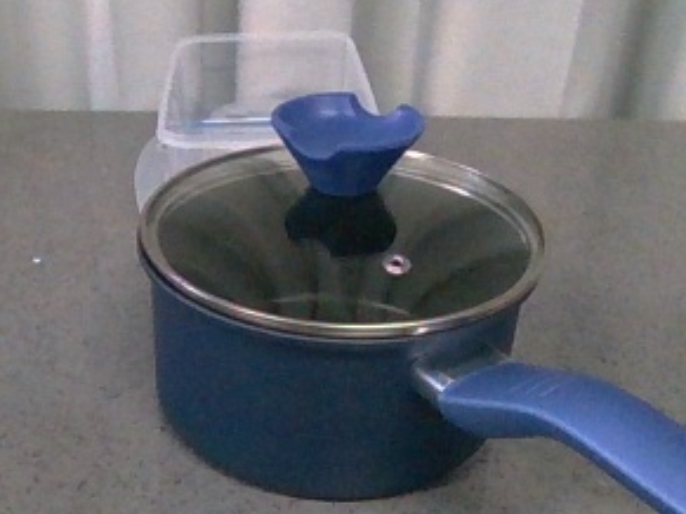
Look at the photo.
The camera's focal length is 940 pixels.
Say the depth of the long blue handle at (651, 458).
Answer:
10.3 inches
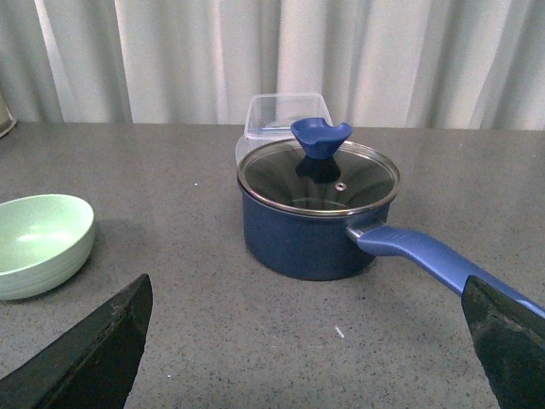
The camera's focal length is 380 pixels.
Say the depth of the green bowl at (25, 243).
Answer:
15.9 inches
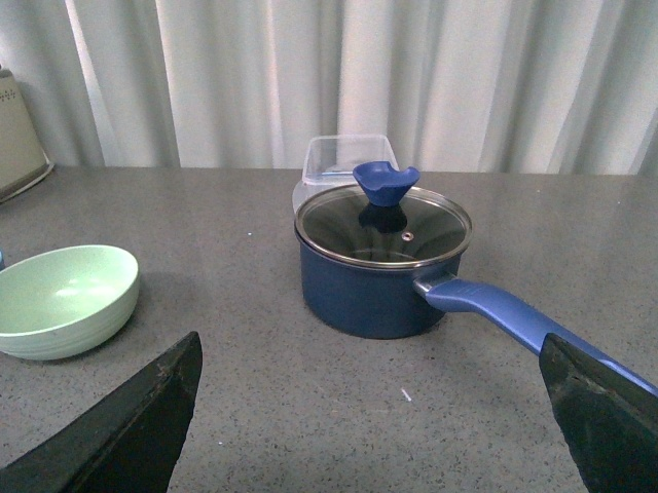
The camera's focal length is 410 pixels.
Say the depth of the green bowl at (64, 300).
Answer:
15.9 inches
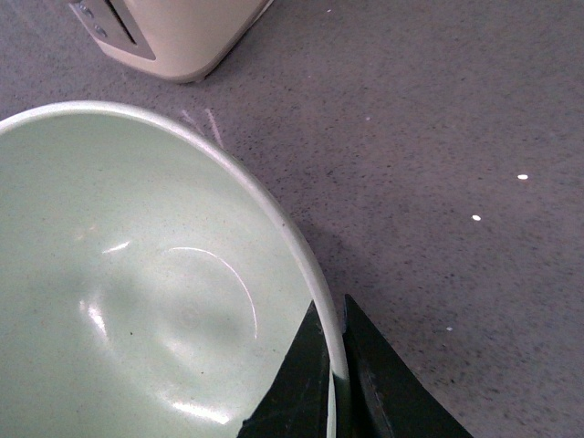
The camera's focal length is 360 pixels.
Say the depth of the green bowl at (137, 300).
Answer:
5.7 inches
